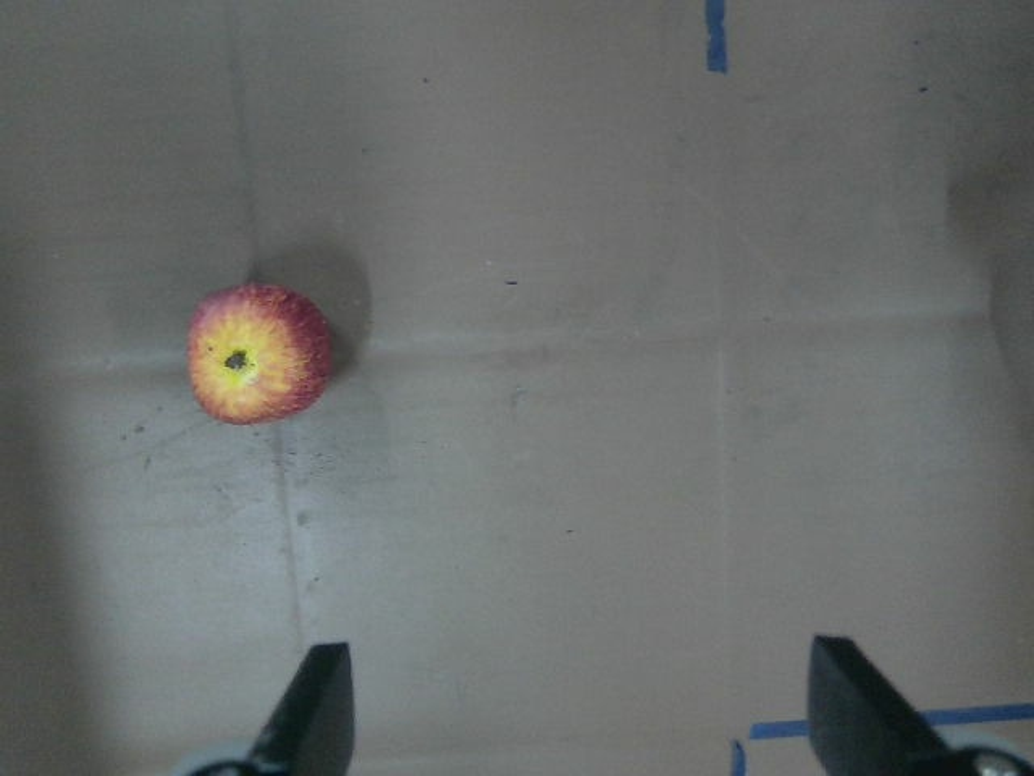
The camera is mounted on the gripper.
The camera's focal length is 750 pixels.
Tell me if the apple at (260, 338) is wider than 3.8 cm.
yes
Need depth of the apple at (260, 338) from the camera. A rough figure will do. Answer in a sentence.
The depth of the apple at (260, 338) is 0.35 m.
